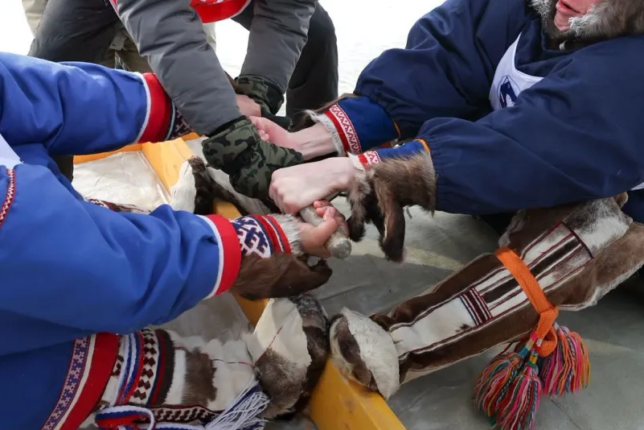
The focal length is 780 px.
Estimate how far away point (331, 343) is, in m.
1.155
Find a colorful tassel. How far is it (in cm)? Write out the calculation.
Location: (531, 378)
Edges: (484, 414), (581, 341)
Size in pixels = √((581 − 484)² + (414 − 341)²) = 121 px
Actual size ≈ 18.0 cm
Distance from the camera = focal length × actual size / size in pixels = 780 × 18.0 / 121 = 116.0 cm
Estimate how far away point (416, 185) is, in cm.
117.3
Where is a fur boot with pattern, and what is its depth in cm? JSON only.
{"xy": [497, 295], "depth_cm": 115.6}
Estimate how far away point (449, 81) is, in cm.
151.4
